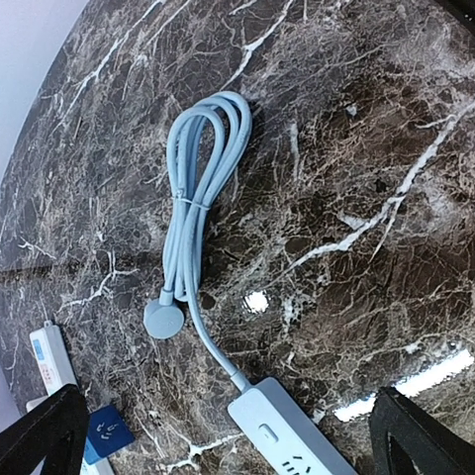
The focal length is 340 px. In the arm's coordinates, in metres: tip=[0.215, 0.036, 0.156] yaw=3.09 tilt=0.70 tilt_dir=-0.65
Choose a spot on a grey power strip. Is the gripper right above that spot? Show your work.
Grey power strip: pixel (265, 413)
Where the gripper would land: (357, 300)
Offset right in the image ≈ -0.054 m
Offset up in the image ≈ -0.091 m
Image right, in the arm's axes = (cos(yaw), sin(yaw)) = (cos(3.09), sin(3.09)) = (-0.999, 0.052)
Image up, in the arm's axes = (-sin(yaw), cos(yaw)) = (-0.052, -0.999)
Move = offset right × image right + offset up × image up = -0.054 × (-0.999, 0.052) + (-0.091) × (-0.052, -0.999) = (0.059, 0.088) m
Target = tip + move = (0.215, 0.036) + (0.059, 0.088) = (0.274, 0.124) m
Distance to move = √(0.059² + 0.088²) = 0.106 m
Lined up (within 0.02 m)? 0.106 ≥ 0.02, so no
